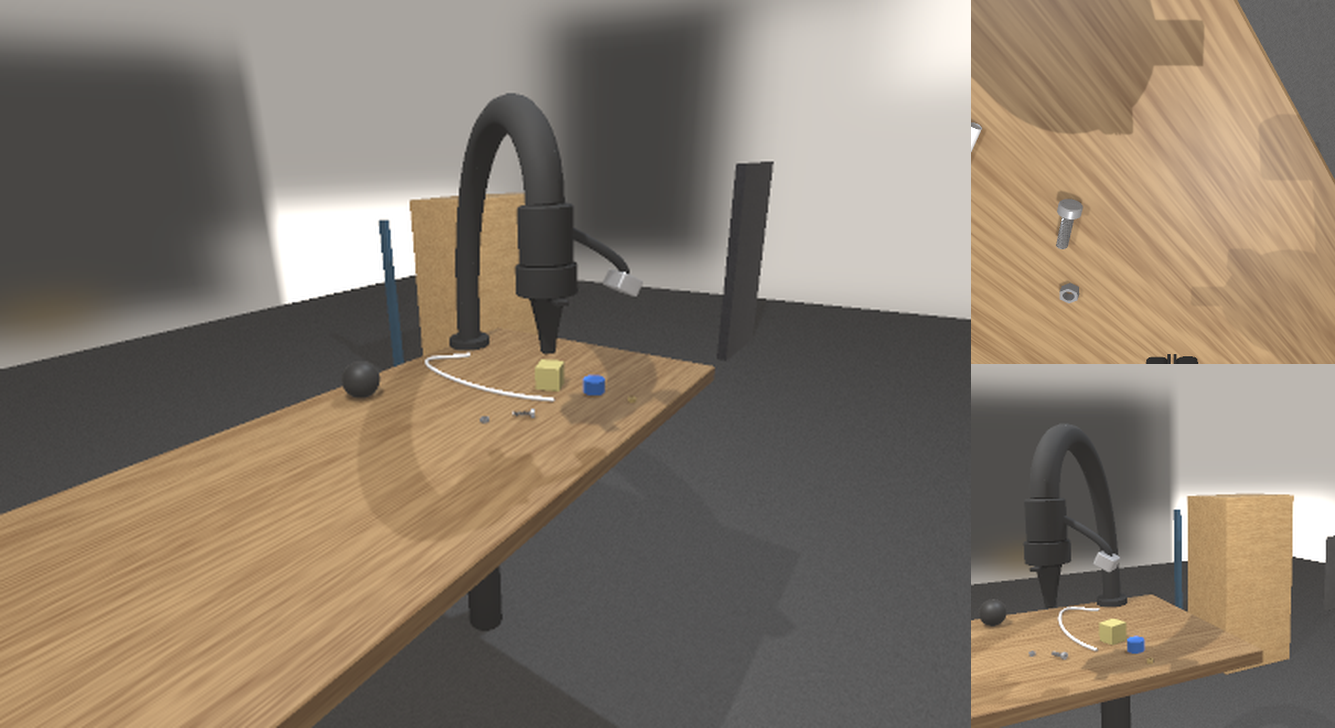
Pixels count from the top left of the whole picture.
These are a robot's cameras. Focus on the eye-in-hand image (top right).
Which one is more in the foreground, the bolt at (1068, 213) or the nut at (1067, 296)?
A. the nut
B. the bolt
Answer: B
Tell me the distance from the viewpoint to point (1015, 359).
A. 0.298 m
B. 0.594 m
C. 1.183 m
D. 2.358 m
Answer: A
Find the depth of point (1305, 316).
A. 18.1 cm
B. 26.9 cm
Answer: B
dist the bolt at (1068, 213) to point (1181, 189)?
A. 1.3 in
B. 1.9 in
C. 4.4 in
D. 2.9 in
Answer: D
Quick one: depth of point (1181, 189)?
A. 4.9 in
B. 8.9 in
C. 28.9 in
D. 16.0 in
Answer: B
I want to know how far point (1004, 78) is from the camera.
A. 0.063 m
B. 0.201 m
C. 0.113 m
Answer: B
